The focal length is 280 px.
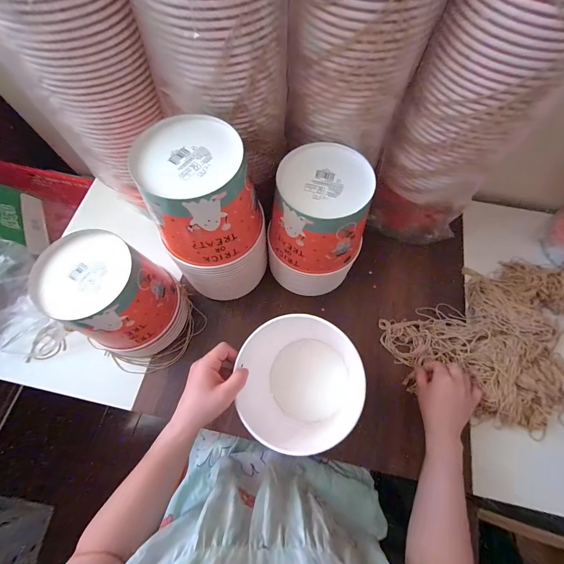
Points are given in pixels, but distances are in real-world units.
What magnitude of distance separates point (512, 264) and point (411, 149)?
1.152 feet

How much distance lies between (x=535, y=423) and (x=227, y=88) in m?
0.67

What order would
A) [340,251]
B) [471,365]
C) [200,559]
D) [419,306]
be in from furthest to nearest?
[419,306], [471,365], [340,251], [200,559]

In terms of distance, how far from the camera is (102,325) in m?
0.36

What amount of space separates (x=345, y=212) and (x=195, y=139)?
0.666 ft

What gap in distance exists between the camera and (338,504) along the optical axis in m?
0.42

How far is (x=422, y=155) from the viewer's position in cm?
40.5

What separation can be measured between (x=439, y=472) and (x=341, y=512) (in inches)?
6.17

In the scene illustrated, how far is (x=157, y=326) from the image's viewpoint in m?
0.45

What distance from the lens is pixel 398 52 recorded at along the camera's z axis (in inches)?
11.69

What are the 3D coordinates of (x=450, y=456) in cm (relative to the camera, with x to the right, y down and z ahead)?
(23.2, 24.0, 38.0)

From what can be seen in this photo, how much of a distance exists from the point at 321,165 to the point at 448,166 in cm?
17.8

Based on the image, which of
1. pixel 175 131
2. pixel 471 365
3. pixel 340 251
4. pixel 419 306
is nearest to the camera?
pixel 175 131

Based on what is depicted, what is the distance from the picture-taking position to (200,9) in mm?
260

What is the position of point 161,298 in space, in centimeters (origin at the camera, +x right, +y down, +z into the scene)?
(-19.0, 2.7, 43.6)

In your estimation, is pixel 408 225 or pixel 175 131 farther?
pixel 408 225

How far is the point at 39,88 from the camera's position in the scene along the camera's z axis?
1.211 feet

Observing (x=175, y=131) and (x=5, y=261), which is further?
(x=5, y=261)

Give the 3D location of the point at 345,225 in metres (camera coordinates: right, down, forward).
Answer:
(0.083, -0.073, 0.365)

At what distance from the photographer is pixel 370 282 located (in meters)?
0.56

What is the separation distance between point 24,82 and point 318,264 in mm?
456

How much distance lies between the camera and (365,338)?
522mm

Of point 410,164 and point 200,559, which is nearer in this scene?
point 200,559
